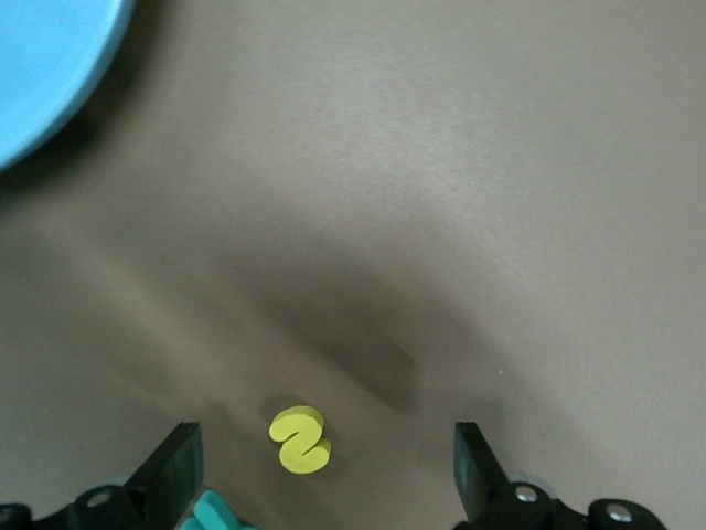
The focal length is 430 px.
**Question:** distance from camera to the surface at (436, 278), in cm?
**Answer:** 15.9 cm or so.

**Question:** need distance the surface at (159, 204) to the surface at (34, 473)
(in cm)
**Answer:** I'd say 12.7 cm.

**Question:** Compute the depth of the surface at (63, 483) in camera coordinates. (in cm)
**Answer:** 17.9 cm from the camera.

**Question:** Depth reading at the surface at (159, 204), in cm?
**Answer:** Roughly 16.0 cm.

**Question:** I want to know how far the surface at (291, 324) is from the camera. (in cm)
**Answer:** Maybe 16.4 cm.

